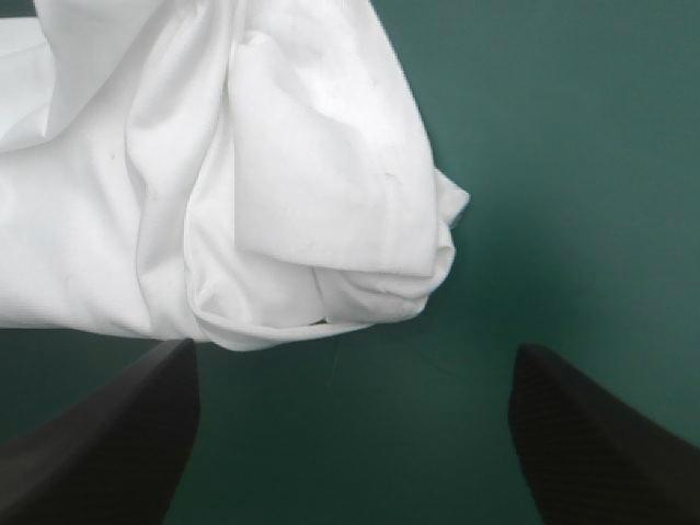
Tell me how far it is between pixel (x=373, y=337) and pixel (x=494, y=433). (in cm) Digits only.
6.2

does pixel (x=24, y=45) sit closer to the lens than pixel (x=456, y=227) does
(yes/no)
No

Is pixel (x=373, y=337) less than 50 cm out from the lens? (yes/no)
Yes

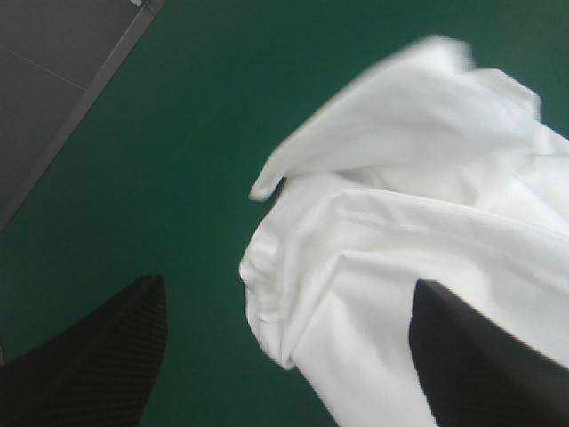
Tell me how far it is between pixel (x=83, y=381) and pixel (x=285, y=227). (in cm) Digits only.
23.1

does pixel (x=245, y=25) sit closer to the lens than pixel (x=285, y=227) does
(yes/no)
No

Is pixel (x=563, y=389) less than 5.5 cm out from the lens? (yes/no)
No

